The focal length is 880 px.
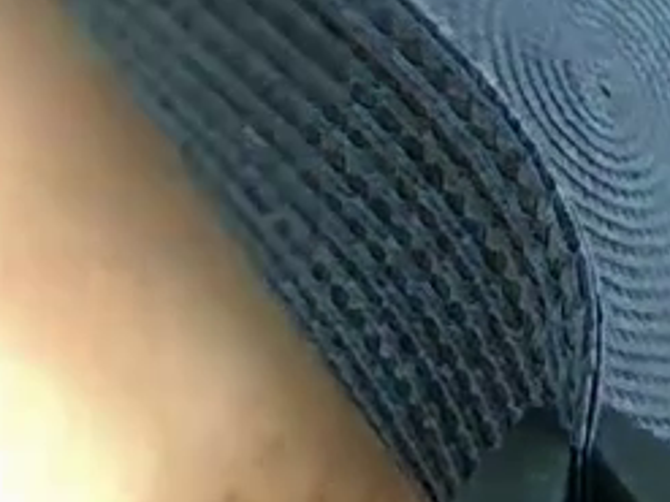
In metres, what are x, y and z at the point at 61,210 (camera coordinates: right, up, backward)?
(-0.042, 0.006, -0.149)

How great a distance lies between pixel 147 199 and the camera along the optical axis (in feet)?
0.52

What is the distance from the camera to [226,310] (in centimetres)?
15.8

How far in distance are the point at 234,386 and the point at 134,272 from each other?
2.5 cm

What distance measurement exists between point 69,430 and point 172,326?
0.077 feet

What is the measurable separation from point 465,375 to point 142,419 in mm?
56

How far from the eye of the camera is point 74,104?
0.16 meters

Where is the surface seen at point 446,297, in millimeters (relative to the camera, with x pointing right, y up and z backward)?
(15, -6, -117)

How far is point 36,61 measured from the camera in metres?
0.15

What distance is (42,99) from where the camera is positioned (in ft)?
0.51

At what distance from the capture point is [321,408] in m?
0.16

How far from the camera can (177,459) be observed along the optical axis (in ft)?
0.47

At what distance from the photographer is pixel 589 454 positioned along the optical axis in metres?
0.09

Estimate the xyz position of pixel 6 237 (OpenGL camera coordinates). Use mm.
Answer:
(-49, 2, -143)

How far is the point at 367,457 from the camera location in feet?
0.53
